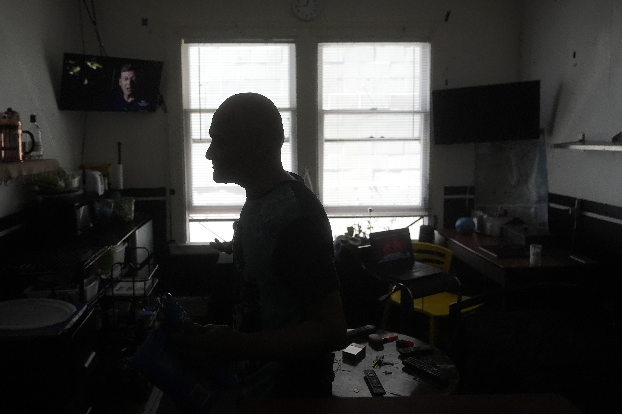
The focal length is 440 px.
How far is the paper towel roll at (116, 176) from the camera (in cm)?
373.2
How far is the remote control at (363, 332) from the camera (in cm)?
218.2
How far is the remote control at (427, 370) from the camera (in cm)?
181.2
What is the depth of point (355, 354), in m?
1.96
